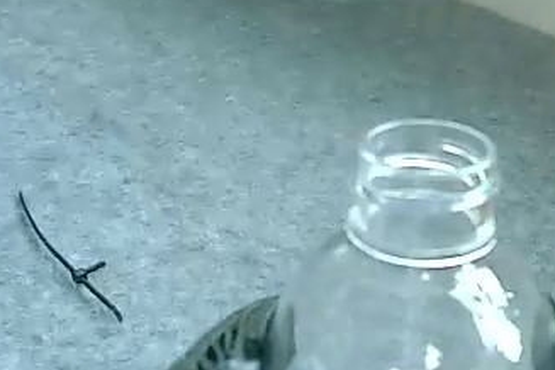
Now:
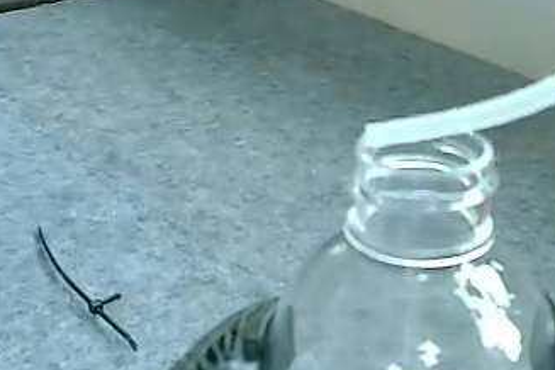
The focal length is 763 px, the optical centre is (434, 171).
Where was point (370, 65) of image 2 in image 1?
[365, 14]
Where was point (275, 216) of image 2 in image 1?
[266, 177]
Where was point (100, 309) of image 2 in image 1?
[85, 279]
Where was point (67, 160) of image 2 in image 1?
[48, 119]
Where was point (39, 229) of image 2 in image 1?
[20, 194]
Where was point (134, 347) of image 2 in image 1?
[120, 317]
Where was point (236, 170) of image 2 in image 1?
[225, 128]
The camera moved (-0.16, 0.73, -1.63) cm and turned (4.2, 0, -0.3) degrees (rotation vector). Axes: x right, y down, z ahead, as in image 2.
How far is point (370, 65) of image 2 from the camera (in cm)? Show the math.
Same point in image 1: (365, 14)
Lens distortion: small
Corrected for the turn = (365, 14) rotated by (-4.2, 0, 0.3) degrees = (367, 71)
Disparity in y = 71 - 65 = 6 px, too small to triangulate
Depth ≈ 57.2 cm
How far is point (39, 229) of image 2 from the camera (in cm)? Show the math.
Same point in image 1: (20, 194)
Lens distortion: small
Corrected for the turn = (20, 194) rotated by (-4.2, 0, 0.3) degrees = (18, 248)
Disparity in x = 18 - 39 = -21 px
Pixels from centre = 18 - 434 = -416 px
Depth = (focal length * move right - pixels from centre * move ahead) / disparity = (763 * (-0.16) - (-416) * (-1.63)) / (-21) = (-122.08 - 678.08) / (-21) = -800.16 / (-21) = 38.1 cm
